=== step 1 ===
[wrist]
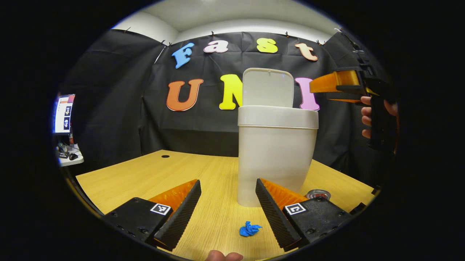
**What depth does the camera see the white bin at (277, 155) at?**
About 219 mm

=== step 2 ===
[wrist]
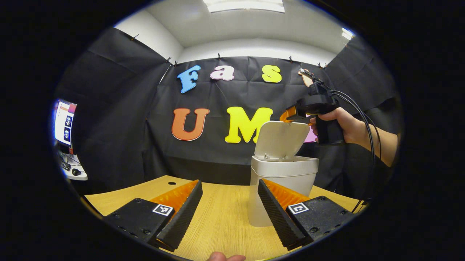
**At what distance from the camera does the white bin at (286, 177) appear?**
About 254 mm

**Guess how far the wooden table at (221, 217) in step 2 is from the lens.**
About 342 mm

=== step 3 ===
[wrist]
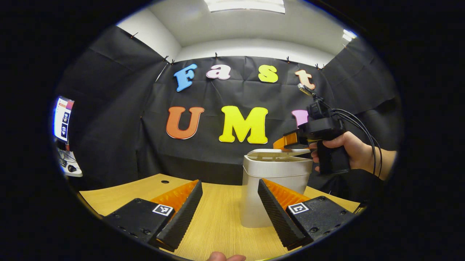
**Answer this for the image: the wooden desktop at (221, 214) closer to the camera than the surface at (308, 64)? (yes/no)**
Yes

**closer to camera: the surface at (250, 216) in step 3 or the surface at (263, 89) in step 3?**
The surface at (250, 216) in step 3

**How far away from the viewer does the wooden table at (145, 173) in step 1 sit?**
About 374 mm

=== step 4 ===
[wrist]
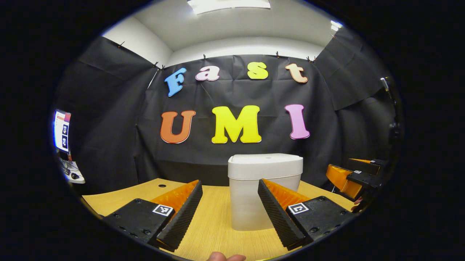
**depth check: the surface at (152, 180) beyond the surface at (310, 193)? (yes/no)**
Yes

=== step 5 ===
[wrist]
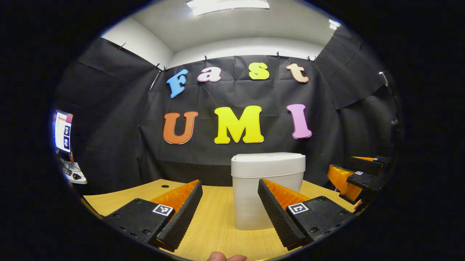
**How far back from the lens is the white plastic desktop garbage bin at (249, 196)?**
About 239 mm

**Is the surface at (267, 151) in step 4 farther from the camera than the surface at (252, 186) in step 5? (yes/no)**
Yes

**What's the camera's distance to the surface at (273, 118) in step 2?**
About 858 mm

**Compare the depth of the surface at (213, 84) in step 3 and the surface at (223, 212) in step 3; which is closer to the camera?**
The surface at (223, 212) in step 3

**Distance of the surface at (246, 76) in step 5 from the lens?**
About 943 mm

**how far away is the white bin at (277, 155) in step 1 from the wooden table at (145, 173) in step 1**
About 520 mm

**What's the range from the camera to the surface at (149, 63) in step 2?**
About 708 mm

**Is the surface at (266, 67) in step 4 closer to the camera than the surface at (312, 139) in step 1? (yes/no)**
No

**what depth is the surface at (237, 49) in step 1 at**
About 781 mm

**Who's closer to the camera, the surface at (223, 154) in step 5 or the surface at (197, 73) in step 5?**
The surface at (223, 154) in step 5

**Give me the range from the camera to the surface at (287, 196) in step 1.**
About 92 mm

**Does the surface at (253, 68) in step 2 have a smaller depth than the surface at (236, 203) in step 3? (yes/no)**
No

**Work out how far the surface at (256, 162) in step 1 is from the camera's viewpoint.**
About 229 mm

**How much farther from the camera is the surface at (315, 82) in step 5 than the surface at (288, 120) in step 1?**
556 mm

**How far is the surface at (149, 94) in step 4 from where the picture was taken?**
About 880 mm

